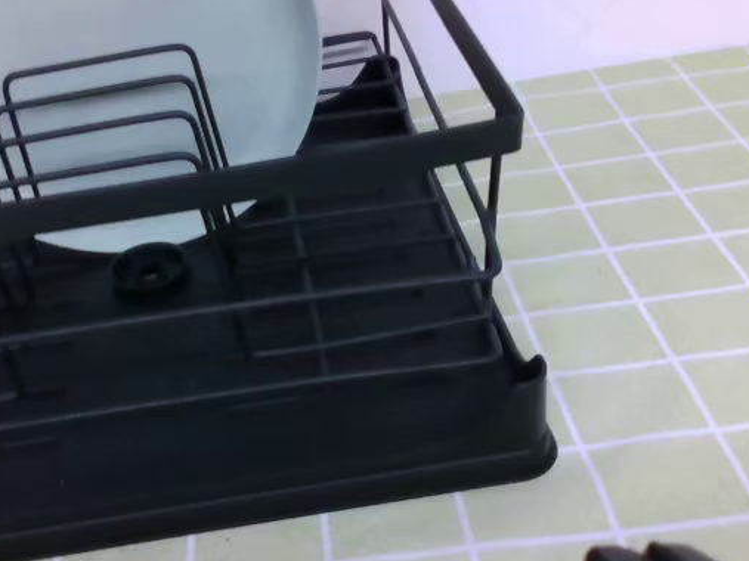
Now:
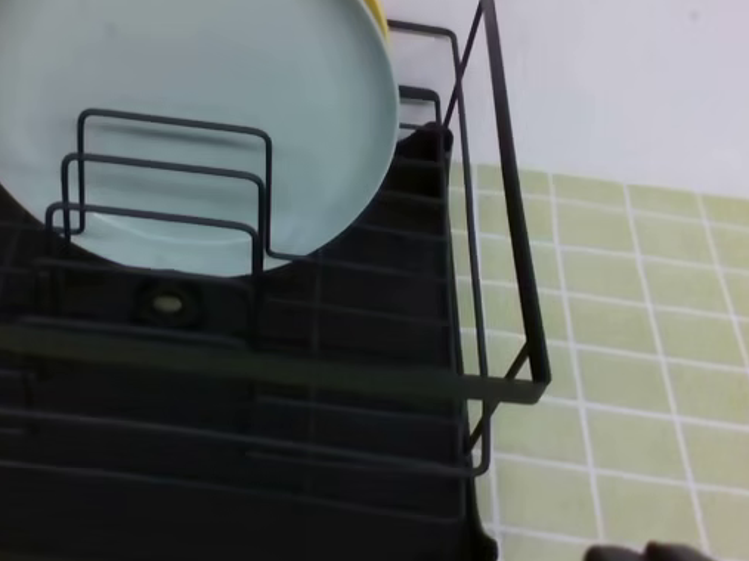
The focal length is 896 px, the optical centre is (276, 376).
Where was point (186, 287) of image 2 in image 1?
[165, 254]
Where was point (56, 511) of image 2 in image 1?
[72, 475]
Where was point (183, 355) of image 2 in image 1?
[126, 200]
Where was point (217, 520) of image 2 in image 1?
[244, 440]
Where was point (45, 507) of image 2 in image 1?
[59, 474]
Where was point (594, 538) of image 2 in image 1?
[661, 357]
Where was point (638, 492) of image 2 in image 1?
[696, 306]
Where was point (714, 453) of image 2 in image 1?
out of view
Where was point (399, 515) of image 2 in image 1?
[437, 385]
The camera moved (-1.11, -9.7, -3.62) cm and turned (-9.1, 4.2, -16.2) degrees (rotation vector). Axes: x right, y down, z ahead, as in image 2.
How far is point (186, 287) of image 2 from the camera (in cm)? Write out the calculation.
In image 1: (165, 254)
Lens distortion: small
With the camera's turn undone = (165, 254) rotated by (9.1, -4.2, 16.2) degrees = (154, 67)
Disparity in y = 67 − 287 = -220 px
Pixels from centre = 67 − 376 = -309 px
Depth = (focal length × move down − pixels from centre × move ahead) / disparity = (896 × (-9.7) − (-309) × (-3.62)) / (-220) = (-8691.2 − 1118.58) / (-220) = -9809.78 / (-220) = 44.6 cm
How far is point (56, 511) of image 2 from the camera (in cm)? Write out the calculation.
In image 1: (72, 475)
Lens distortion: small
With the camera's turn undone = (72, 475) rotated by (9.1, -4.2, 16.2) degrees = (2, 263)
Disparity in y = 263 − 511 = -248 px
Pixels from centre = 263 − 376 = -113 px
Depth = (focal length × move down − pixels from centre × move ahead) / disparity = (896 × (-9.7) − (-113) × (-3.62)) / (-248) = (-8691.2 − 409.06) / (-248) = -9100.26 / (-248) = 36.7 cm
